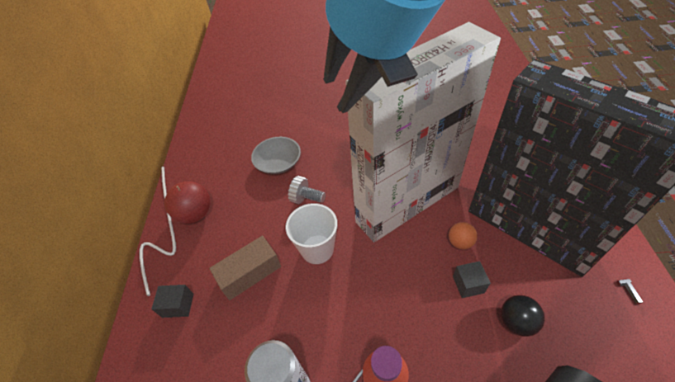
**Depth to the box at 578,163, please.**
44.1 cm

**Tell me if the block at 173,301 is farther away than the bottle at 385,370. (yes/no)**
yes

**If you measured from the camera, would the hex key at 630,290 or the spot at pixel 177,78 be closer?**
the hex key at 630,290

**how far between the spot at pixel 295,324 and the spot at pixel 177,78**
105.1 cm

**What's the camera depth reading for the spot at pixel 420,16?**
19.8 cm

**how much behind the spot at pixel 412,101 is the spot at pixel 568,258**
12.0 cm

